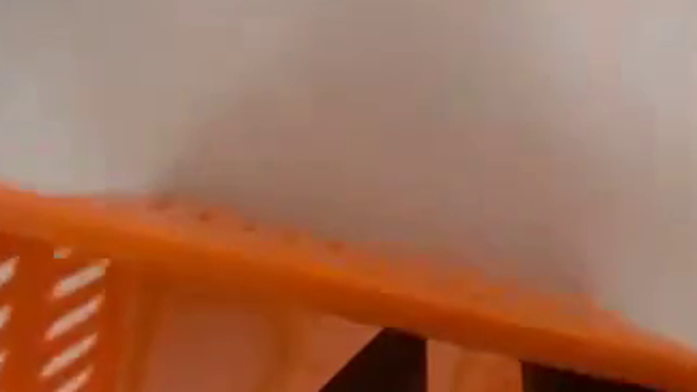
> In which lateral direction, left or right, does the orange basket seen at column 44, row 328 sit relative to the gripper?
Left.
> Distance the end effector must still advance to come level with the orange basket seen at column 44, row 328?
About 0.6 cm.
